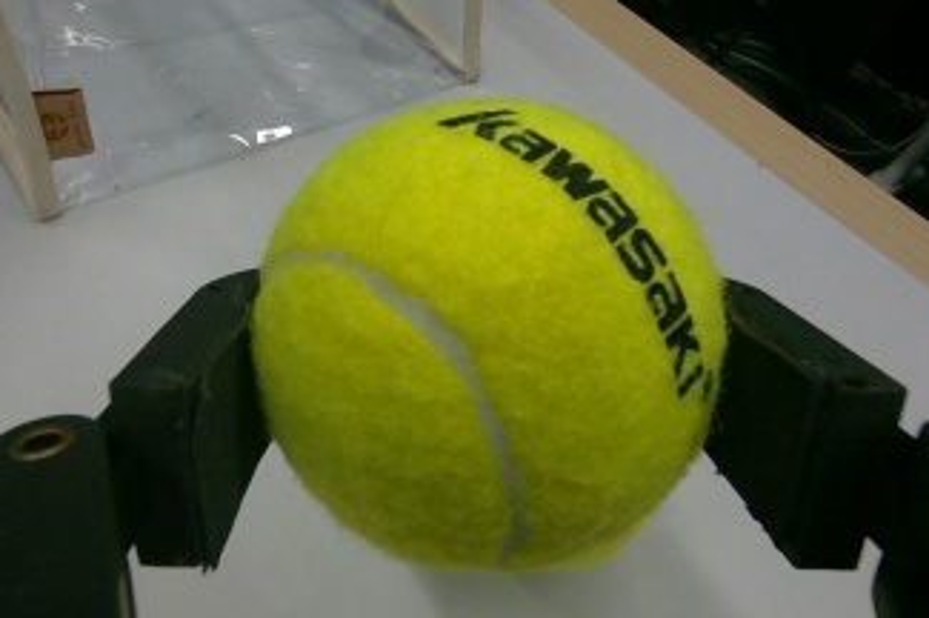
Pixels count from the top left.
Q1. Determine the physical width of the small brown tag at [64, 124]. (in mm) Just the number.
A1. 18

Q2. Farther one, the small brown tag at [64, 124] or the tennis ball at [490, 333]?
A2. small brown tag

